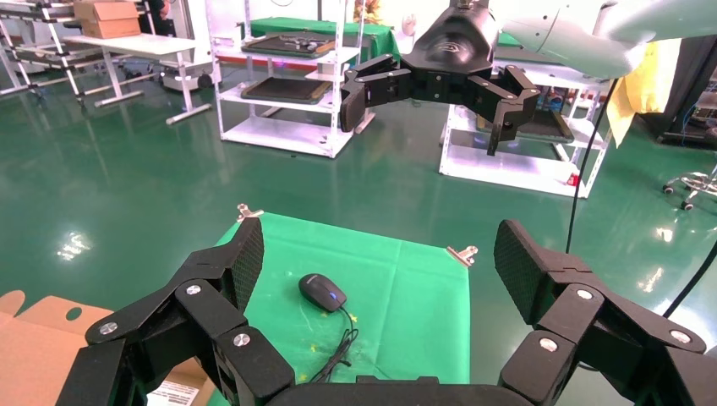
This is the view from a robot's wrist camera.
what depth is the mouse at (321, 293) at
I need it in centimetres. It's roughly 72.5 cm from the lens.
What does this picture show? A black robot gripper is open above a green-covered surface with a wired computer mouse on it, with another robot arm and white shelves standing on a shiny green floor behind.
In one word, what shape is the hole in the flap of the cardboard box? Oval
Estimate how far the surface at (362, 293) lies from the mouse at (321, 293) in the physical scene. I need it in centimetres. Around 8.8 cm.
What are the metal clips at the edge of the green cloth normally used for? Holding things in place
